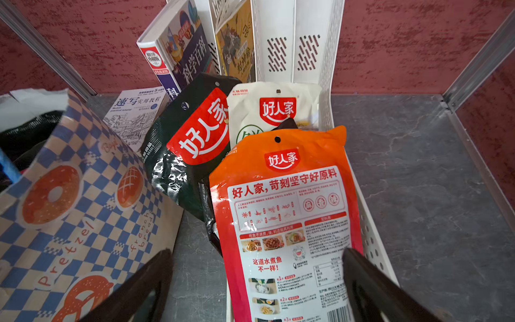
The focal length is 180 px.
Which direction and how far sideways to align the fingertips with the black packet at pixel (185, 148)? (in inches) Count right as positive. -3.4
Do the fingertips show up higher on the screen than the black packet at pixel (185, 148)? no
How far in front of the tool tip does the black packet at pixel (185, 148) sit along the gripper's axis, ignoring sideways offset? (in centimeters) 14.0
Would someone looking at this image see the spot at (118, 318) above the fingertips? no
